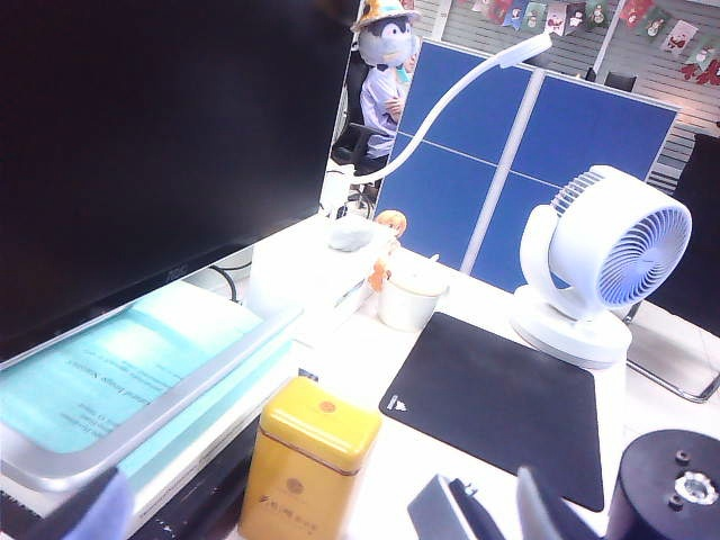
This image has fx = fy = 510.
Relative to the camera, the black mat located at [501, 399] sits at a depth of 696 millimetres.
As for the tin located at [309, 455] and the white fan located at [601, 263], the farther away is the white fan.
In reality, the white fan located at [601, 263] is 221 millimetres wide.
